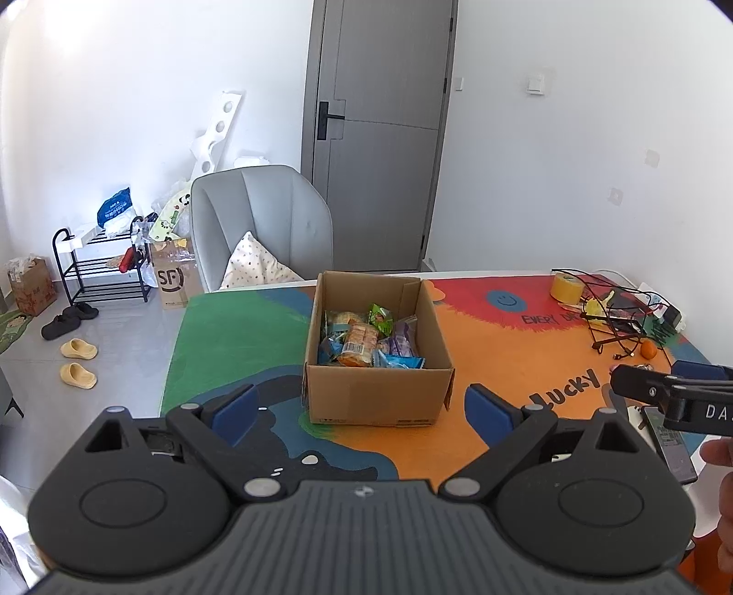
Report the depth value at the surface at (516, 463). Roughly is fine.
67 millimetres

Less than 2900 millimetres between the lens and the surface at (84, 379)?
yes

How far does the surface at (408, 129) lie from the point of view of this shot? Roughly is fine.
1896 millimetres

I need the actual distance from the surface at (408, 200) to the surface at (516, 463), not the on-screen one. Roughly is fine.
2236 millimetres

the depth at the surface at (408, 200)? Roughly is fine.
2160 millimetres

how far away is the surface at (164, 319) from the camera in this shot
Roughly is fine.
1706 millimetres

